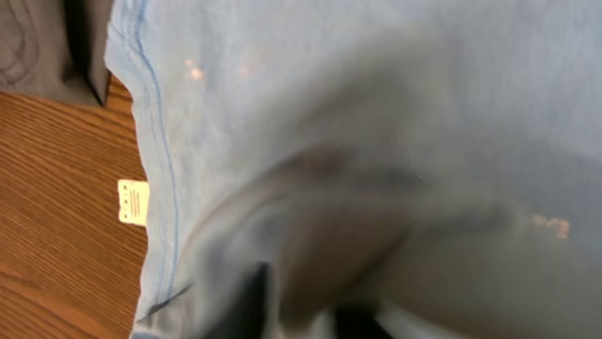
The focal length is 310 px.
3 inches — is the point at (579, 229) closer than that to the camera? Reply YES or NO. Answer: NO
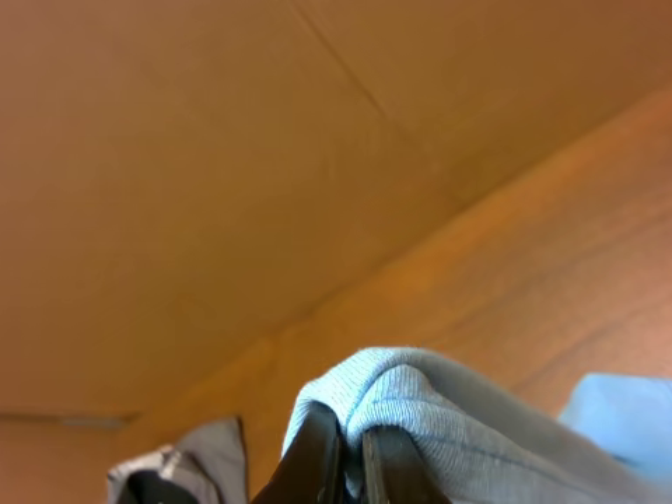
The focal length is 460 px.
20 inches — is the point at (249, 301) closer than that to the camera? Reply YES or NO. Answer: NO
